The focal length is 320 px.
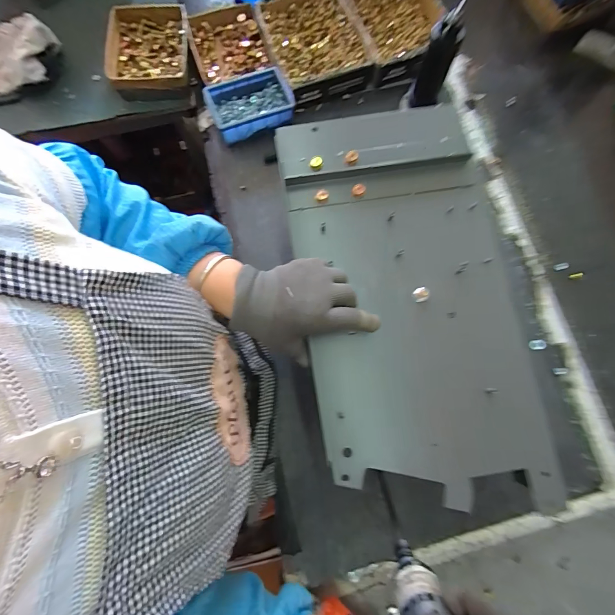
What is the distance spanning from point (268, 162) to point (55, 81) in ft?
1.448

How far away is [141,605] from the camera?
7.43 inches

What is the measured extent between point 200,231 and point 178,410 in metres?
0.178

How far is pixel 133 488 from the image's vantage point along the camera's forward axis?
0.647 feet

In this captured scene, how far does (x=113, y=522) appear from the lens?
0.599ft

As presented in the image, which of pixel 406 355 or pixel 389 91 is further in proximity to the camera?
pixel 389 91

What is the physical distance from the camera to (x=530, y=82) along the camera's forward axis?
2.179 ft

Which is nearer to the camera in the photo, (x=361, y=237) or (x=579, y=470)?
(x=361, y=237)

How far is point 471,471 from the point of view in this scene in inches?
13.90

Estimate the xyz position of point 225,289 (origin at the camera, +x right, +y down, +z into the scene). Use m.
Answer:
(-0.084, -0.019, 0.331)

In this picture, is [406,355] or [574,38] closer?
[406,355]

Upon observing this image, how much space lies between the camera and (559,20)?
677 mm

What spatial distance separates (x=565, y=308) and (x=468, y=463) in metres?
0.399

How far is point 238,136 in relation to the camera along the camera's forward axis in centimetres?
58.1

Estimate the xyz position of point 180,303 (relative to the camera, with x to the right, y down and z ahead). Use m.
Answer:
(-0.101, -0.003, 0.257)

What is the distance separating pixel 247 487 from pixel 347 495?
0.866 feet

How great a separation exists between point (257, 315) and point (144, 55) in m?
0.630

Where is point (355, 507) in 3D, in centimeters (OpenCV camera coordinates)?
(7.4, 30.6, 49.5)

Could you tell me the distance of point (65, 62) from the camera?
2.094 ft

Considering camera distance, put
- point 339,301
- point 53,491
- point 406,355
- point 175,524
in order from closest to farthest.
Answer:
point 53,491, point 175,524, point 339,301, point 406,355

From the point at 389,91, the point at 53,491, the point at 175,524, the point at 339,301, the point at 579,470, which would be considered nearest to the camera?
the point at 53,491

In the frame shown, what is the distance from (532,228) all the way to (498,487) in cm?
45.0

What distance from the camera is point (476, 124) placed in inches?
25.09
